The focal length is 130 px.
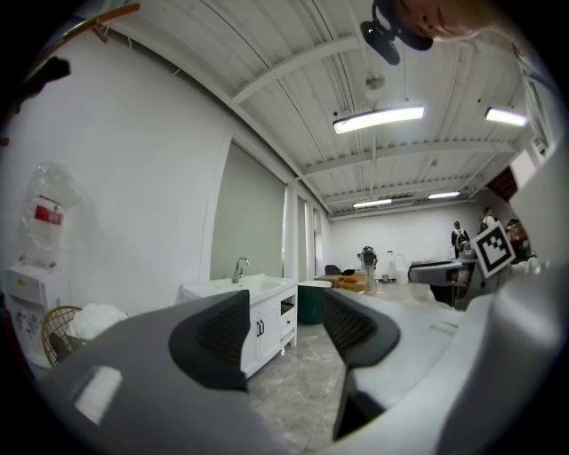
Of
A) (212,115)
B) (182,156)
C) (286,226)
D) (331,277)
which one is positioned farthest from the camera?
(331,277)

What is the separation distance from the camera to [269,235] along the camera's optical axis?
82.39 inches

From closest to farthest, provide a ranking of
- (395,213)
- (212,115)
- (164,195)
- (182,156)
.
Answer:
(164,195), (182,156), (212,115), (395,213)

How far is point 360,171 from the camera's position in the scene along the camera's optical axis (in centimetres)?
270.1

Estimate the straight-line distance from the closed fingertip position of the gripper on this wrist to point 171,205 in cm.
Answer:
111.3

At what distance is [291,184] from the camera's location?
2.73 meters

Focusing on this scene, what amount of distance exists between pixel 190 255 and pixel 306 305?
1593mm

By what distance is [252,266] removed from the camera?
65.39 inches

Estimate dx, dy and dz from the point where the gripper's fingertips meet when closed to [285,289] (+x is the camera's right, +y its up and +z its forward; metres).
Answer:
(-0.016, -0.531, 1.046)

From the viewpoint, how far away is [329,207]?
15.579ft

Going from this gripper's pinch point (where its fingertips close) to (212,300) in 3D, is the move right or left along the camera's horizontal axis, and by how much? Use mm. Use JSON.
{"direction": "left", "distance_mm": 53}

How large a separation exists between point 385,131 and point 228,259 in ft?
9.59

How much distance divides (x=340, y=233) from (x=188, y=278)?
507.9 cm

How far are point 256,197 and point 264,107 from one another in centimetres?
123.6

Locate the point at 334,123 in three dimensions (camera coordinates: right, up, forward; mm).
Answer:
(575, 1222, 1320)

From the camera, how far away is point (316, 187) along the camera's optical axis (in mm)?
3413

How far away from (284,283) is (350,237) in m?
4.40

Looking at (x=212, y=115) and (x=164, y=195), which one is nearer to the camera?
(x=164, y=195)

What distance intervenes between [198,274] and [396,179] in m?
4.35

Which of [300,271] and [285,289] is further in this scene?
[300,271]

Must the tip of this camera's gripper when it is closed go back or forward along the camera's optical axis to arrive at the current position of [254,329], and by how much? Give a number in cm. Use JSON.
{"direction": "forward", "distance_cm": 65.3}

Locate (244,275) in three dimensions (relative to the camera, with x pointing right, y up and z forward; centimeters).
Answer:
(-51.6, -61.0, 152.0)

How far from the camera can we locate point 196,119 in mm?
947

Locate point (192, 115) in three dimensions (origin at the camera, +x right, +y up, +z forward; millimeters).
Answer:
(-905, 1067, 898)

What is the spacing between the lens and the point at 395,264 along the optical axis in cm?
375.9

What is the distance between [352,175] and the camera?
2864mm

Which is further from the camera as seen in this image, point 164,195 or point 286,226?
point 286,226
